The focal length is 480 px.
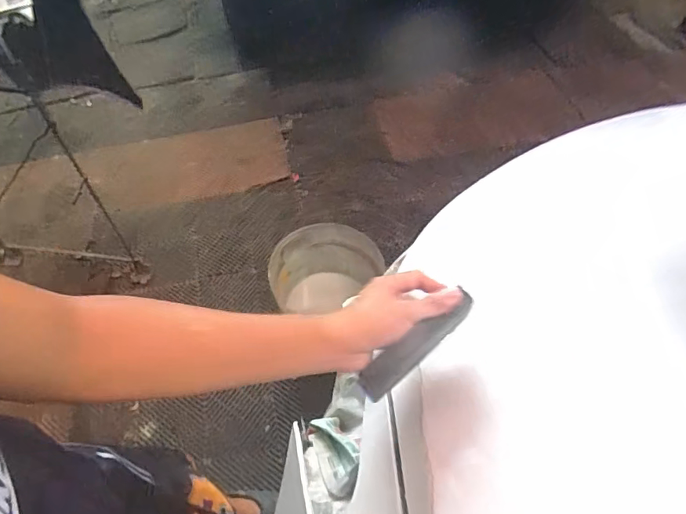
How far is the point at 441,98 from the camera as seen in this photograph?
6.584 ft

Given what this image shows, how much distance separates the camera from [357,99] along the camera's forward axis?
2084 millimetres

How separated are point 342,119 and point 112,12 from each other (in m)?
1.302

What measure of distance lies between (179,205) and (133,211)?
6.86 inches

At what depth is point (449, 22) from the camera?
69.80 inches

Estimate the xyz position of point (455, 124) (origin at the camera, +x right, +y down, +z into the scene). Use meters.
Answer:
(0.439, -0.527, 1.953)

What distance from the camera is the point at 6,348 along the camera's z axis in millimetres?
278

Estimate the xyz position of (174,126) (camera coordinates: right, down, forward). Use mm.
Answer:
(-769, -595, 2107)

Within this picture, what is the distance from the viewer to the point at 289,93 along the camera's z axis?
6.936ft

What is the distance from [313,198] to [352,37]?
0.694 meters

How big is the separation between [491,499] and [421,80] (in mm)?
1862

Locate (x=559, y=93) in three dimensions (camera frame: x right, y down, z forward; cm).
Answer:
(77.4, -59.3, 182.6)

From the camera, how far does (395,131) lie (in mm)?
2010

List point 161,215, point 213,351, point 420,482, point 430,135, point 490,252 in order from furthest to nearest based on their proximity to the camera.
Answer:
point 430,135, point 161,215, point 490,252, point 420,482, point 213,351

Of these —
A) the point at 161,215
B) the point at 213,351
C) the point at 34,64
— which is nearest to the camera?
the point at 213,351

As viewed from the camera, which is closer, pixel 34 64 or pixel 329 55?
pixel 34 64

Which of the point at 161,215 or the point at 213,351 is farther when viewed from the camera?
the point at 161,215

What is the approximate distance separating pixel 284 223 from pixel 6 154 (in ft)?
4.380

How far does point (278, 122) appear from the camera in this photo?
204.6 centimetres

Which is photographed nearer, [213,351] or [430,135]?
[213,351]

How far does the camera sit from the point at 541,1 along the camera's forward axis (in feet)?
5.450

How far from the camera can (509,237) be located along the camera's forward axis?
0.758 m

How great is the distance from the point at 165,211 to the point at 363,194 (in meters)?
0.761
